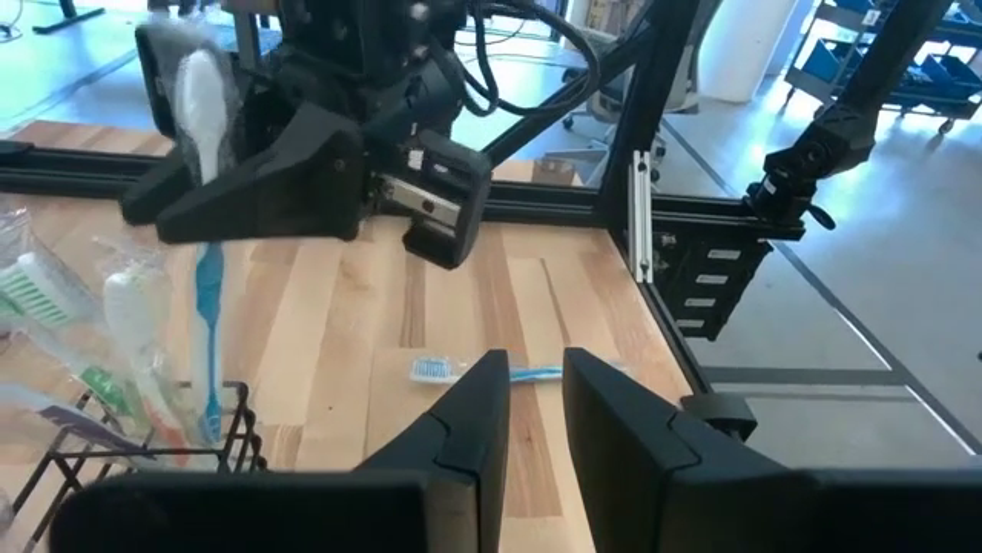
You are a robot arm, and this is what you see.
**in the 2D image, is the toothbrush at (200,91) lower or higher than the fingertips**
higher

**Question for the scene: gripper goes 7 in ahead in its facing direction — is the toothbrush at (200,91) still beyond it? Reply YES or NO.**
NO

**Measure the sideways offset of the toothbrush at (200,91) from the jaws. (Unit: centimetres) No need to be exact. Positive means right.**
-11

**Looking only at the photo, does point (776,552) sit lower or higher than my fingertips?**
lower

